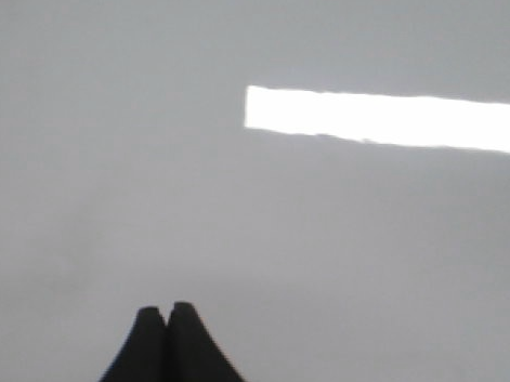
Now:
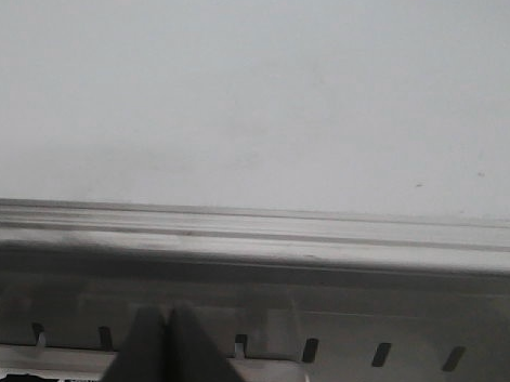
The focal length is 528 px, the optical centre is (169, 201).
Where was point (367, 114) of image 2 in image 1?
out of view
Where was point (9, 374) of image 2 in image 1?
out of view
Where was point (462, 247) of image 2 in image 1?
out of view
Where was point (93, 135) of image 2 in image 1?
out of view
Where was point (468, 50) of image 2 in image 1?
out of view
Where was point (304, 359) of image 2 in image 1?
out of view
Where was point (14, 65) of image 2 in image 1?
hidden
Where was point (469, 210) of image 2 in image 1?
out of view
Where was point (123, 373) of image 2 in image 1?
on the gripper
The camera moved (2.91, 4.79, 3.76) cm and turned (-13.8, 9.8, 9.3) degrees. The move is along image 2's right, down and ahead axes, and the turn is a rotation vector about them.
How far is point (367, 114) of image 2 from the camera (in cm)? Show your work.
Match in image 1: out of view, so can't triangulate
Depth by eye: about 20.6 cm
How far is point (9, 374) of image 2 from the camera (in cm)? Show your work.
Match in image 1: out of view, so can't triangulate
Depth by eye: about 33.8 cm
